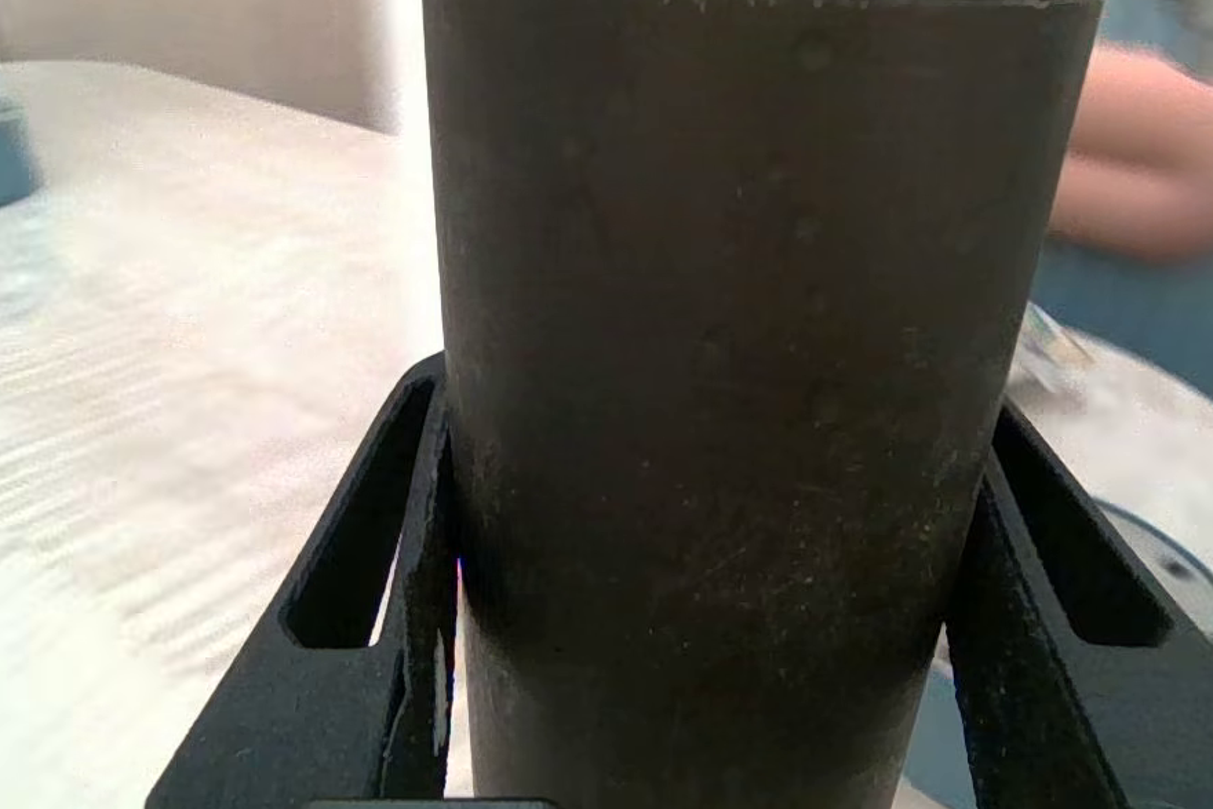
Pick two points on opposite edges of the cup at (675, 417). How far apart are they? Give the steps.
True size ≈ 4.9 cm
Endpoints: (450, 417), (994, 417)
Apparent size = 994 − 450 = 544 px
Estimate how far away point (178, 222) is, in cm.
68.5
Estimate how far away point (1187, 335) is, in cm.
106.3
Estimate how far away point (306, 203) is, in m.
0.721
